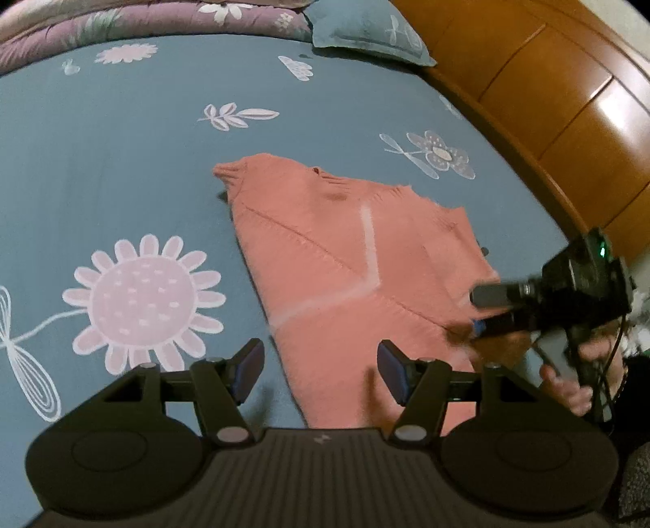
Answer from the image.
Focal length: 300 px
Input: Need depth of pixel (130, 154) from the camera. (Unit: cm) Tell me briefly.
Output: Maybe 29.1 cm.
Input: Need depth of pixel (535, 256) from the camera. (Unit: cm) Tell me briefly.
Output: Maybe 48.0 cm.
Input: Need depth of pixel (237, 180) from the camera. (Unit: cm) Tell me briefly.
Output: Maybe 27.5 cm.
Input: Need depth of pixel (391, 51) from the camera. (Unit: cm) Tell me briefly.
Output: Maybe 71.4 cm.
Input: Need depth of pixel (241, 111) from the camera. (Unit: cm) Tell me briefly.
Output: Maybe 39.9 cm.
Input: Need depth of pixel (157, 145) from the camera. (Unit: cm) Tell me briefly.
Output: Maybe 31.1 cm.
